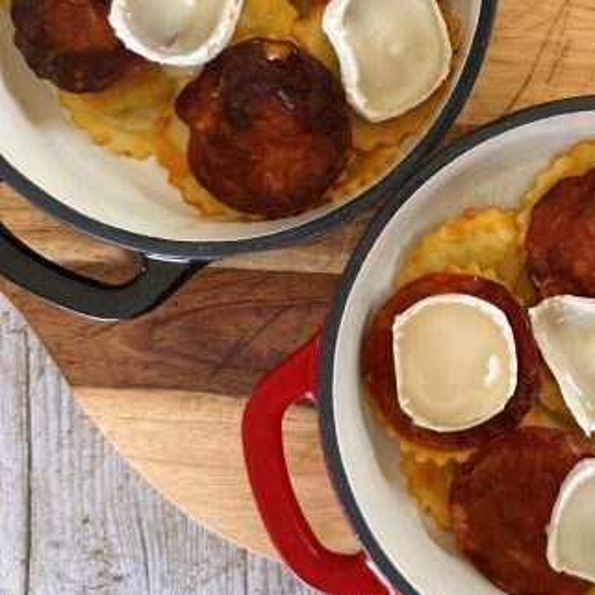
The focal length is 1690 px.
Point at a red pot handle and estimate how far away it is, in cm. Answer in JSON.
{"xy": [280, 484], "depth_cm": 54.3}
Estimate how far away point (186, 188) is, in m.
0.602
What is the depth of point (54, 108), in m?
0.608
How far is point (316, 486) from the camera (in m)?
0.593
